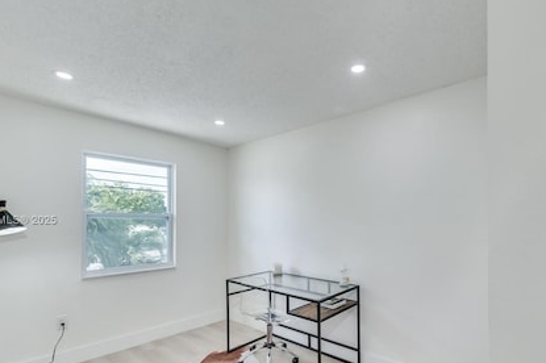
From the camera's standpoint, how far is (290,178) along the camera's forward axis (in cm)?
357

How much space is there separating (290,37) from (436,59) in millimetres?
996

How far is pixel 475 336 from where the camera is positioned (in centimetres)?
195

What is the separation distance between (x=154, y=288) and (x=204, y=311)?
77cm

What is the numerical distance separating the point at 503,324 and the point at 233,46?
2.03 meters

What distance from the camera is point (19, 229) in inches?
101

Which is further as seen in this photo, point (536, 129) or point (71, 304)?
point (71, 304)

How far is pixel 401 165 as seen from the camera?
257 cm

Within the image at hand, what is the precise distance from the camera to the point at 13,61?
2.39 meters

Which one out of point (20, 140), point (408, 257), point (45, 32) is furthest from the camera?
point (20, 140)

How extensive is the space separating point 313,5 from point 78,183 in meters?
2.86

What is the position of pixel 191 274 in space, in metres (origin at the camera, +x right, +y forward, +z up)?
(-1.03, 3.95, -1.26)

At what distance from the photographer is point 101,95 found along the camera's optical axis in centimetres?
288

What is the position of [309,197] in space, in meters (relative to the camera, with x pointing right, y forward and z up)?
(0.45, 3.32, -0.21)

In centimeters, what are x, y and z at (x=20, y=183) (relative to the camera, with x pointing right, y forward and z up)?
(-220, 299, -7)

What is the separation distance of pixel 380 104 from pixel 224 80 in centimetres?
139

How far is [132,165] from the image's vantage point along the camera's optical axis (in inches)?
147

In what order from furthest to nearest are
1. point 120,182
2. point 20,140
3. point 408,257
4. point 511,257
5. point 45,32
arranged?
point 120,182, point 20,140, point 408,257, point 45,32, point 511,257

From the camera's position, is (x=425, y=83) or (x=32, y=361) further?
(x=32, y=361)

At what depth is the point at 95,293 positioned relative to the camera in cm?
322

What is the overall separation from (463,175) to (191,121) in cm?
271

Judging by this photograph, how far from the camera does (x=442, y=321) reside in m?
2.14
